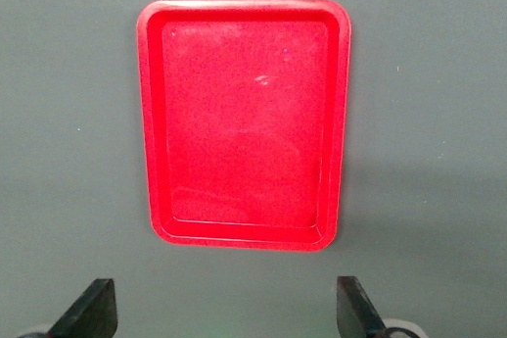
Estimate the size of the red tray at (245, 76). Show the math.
Physical size ≈ 33.1 cm
Opposite edges: (243, 0), (243, 247)
Size in pixels = 247 - 0 = 247 px
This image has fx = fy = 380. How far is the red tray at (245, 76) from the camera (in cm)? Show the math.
Depth = focal length × physical size / size in pixels = 380 × 33.1 / 247 = 50.9 cm
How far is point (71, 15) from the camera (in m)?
0.505
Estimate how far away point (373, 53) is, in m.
0.480
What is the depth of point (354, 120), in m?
0.506
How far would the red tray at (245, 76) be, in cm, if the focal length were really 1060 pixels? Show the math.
Depth = focal length × physical size / size in pixels = 1060 × 33.1 / 247 = 142.0 cm
